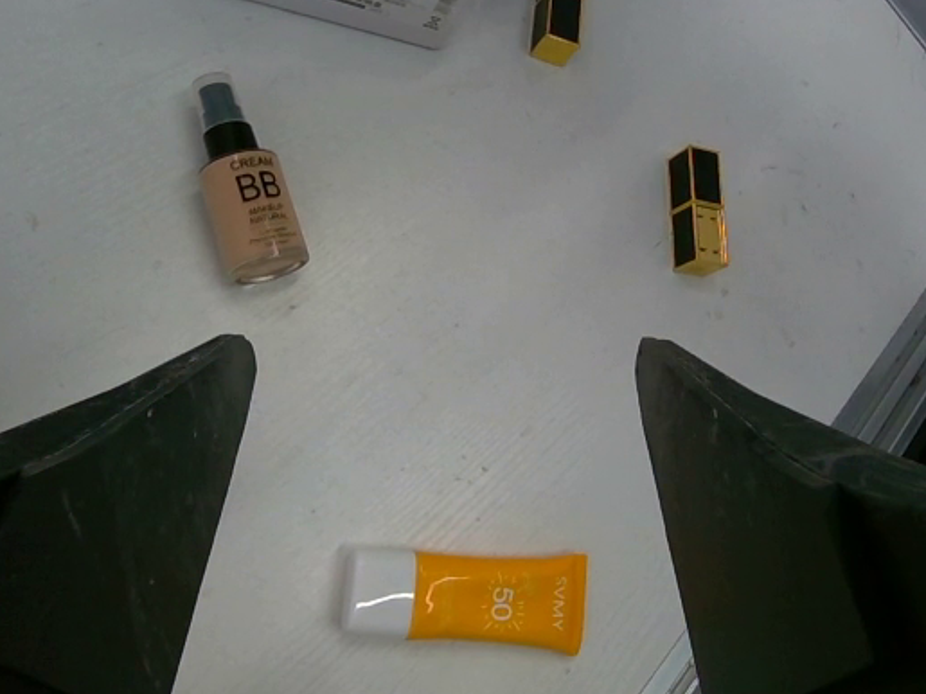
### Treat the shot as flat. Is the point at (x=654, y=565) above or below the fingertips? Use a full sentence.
The point at (x=654, y=565) appears below the fingertips in the shot.

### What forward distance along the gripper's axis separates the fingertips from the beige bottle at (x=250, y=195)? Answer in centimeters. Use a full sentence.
Projected onto the approach axis, the distance from the fingertips to the beige bottle at (x=250, y=195) comes to 13.6 cm.

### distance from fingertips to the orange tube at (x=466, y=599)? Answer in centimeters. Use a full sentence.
The orange tube at (x=466, y=599) lies roughly 20.0 cm from the fingertips.

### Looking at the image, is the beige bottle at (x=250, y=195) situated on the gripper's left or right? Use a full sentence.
In this image, the beige bottle at (x=250, y=195) sits on the gripper's left.

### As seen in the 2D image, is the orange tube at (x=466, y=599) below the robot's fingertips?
Yes.

